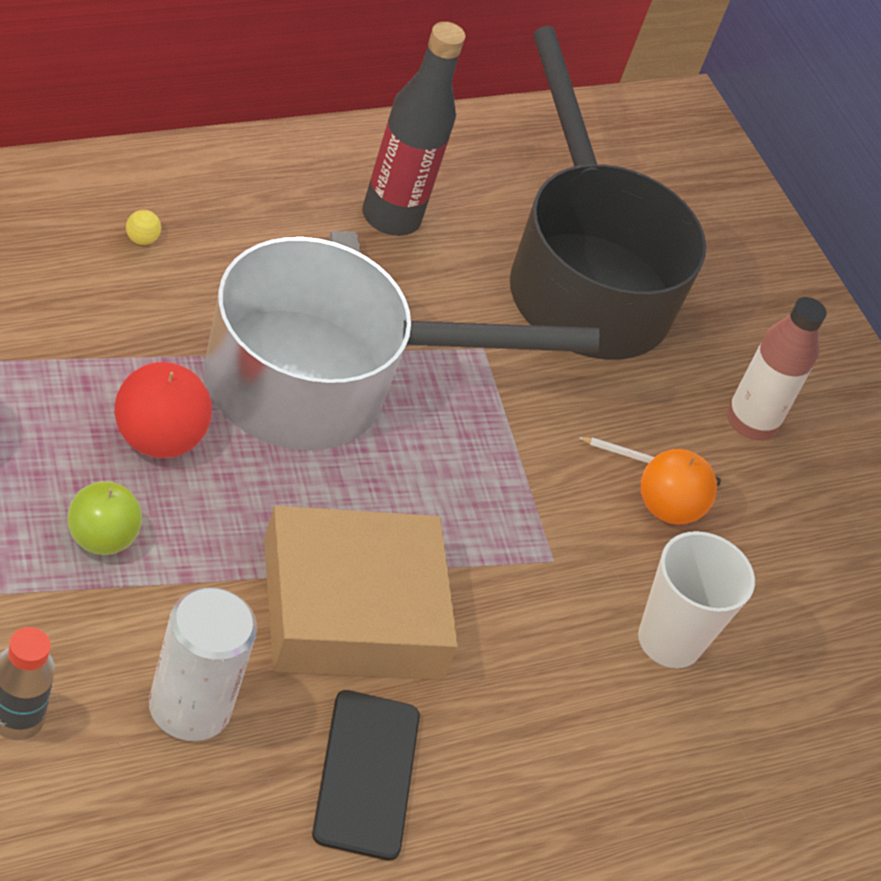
Prompt: How far does the surface at (537, 75) sit from the box located at (359, 594) in centimeters? Number only.
Response: 96

Prompt: Estimate the distance from the camera to the pot located at (329, 336). In centimeters, please. Number only.
Response: 210

Prompt: distance from the surface at (381, 98) to the ball located at (144, 227) in centimeters? Number only.
Response: 53

Prompt: Depth to the ball located at (144, 227), please. In centimeters, please. Number only.
Response: 210

Prompt: Tell me the distance between the camera and the bottle located at (777, 372). In centimeters, please. Number only.
Response: 208

Prompt: How far would I have to move to get from the bottle located at (777, 372) to the pot located at (329, 336) in a straight line in centimeters? Number only.
Response: 41

